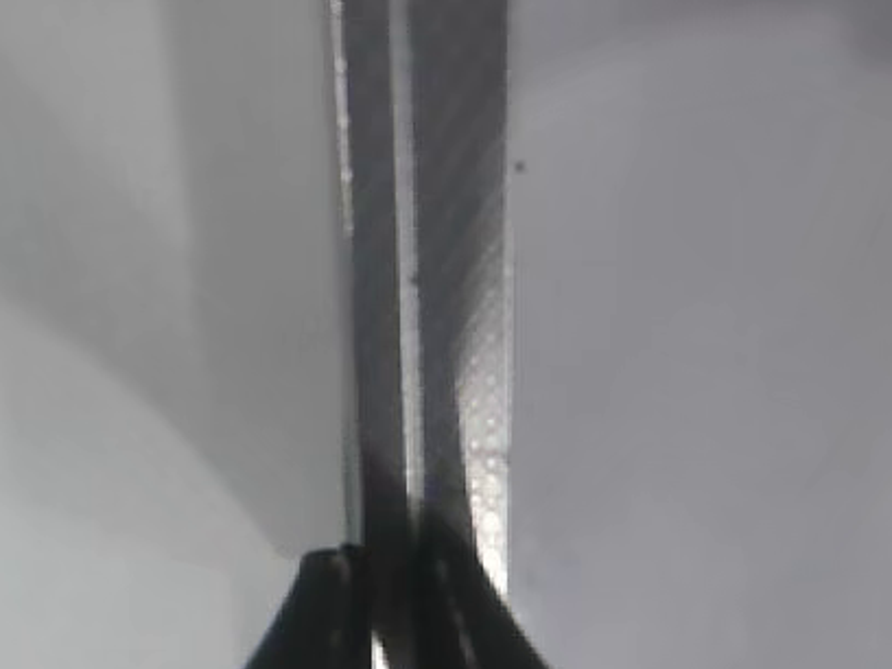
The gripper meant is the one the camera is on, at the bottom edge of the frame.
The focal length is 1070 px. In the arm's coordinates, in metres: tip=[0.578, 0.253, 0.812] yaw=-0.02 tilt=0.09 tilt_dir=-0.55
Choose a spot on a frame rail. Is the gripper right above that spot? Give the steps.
Frame rail: at (427, 186)
Going straight down, the gripper lands at: (389, 614)
Error right in the image ~ 0.003 m
Error up in the image ~ 0.053 m
Image right, in the arm's axes = (cos(yaw), sin(yaw)) = (cos(-0.02), sin(-0.02)) = (1.000, -0.020)
Image up, in the arm's axes = (-sin(yaw), cos(yaw)) = (0.020, 1.000)
Move = error right * image right + error up * image up = 0.003 * (1.000, -0.020) + 0.053 * (0.020, 1.000) = (0.004, 0.053) m
Goal = tip + move = (0.578, 0.253) + (0.004, 0.053) = (0.582, 0.306) m
Length of the move = sqrt(0.004**2 + 0.053**2) = 0.053 m
Lined up (within 0.02 m)? 0.053 >= 0.02, so no
